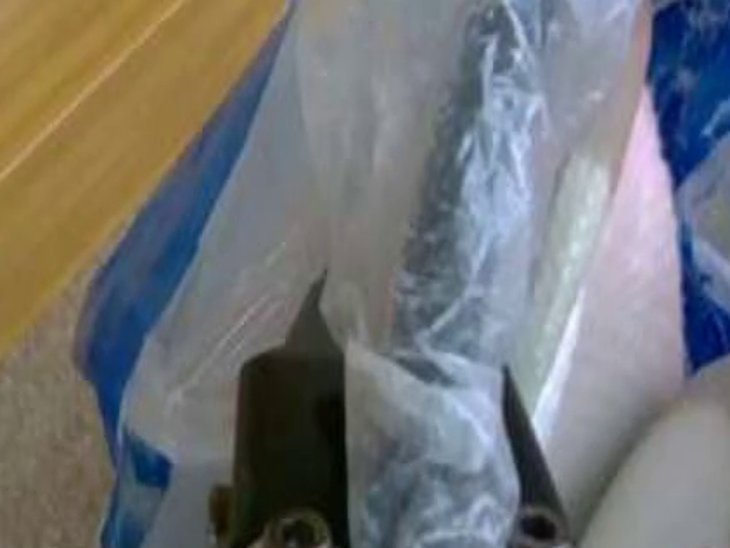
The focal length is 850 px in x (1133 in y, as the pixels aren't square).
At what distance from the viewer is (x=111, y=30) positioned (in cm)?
38.4

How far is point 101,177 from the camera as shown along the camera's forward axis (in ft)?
1.340

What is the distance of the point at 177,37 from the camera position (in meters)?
0.414

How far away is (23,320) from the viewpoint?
0.398 meters

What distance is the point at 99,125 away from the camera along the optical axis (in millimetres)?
386

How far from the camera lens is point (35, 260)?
386mm

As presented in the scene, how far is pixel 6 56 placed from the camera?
0.360m

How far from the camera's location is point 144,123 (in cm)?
42.1

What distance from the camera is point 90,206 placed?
410 millimetres
